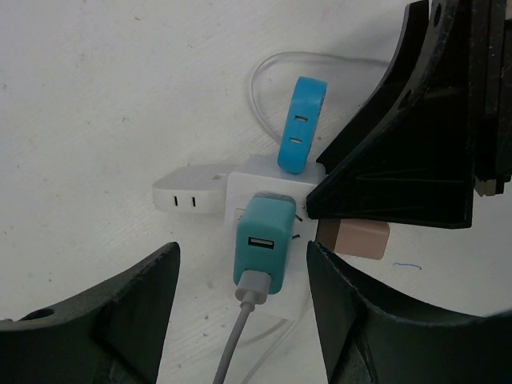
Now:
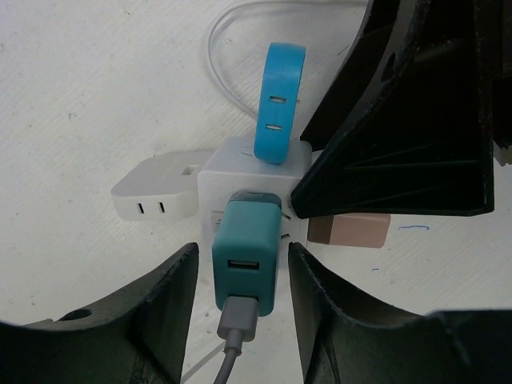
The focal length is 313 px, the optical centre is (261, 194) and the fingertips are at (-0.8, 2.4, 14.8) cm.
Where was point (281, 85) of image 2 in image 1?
[304, 108]
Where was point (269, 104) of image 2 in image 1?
[293, 122]
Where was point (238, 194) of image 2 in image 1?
[261, 193]
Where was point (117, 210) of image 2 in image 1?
[154, 200]
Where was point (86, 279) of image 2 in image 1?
[104, 266]
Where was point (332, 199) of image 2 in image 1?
[342, 204]
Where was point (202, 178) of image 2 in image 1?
[231, 177]
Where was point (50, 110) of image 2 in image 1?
[108, 112]
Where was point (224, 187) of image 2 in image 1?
[249, 187]
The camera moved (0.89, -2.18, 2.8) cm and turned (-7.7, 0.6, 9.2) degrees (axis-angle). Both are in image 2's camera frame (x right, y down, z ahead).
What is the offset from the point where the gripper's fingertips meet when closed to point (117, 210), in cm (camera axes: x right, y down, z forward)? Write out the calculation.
Same point in image 1: (154, 200)
Lens distortion: small
Corrected for the turn = (154, 200) rotated by (7.7, -0.6, -9.2) degrees = (149, 175)
Disparity in y = 175 - 210 = -35 px
Pixels from centre = 175 - 194 = -19 px
Depth = (focal length * move down - pixels from centre * move ahead) / disparity = (313 * (-2.18) - (-19) * 2.8) / (-35) = (-682.34 - (-53.2)) / (-35) = -629.14 / (-35) = 18.0 cm
Right of the camera = (x - centre x) * depth / focal length = (117 - 261) * 18.0 / 313 = -8.3 cm
Down from the camera = (y - centre y) * depth / focal length = (210 - 194) * 18.0 / 313 = 0.9 cm
Offset = (right, down, depth) - fingertips = (-8.3, 0.9, 18.0) - (-0.8, 2.4, 14.8) = (-7.5, -1.5, 3.2) cm
If I closed now, would that point be between the fingertips? no
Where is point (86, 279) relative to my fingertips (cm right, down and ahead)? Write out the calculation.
Same point in image 1: (104, 266)
Lens distortion: small
Corrected for the turn = (104, 266) rotated by (7.7, -0.6, -9.2) degrees = (114, 247)
Disparity in y = 247 - 279 = -32 px
Pixels from centre = 247 - 194 = 53 px
Depth = (focal length * move down - pixels from centre * move ahead) / disparity = (313 * (-2.18) - 53 * 2.8) / (-32) = (-682.34 - 148.4) / (-32) = -830.74 / (-32) = 26.0 cm
Right of the camera = (x - centre x) * depth / focal length = (86 - 261) * 26.0 / 313 = -14.5 cm
Down from the camera = (y - centre y) * depth / focal length = (279 - 194) * 26.0 / 313 = 7.1 cm
Offset = (right, down, depth) - fingertips = (-14.5, 7.1, 26.0) - (-0.8, 2.4, 14.8) = (-13.7, 4.7, 11.2) cm
If I closed now, would that point be between the fingertips? no
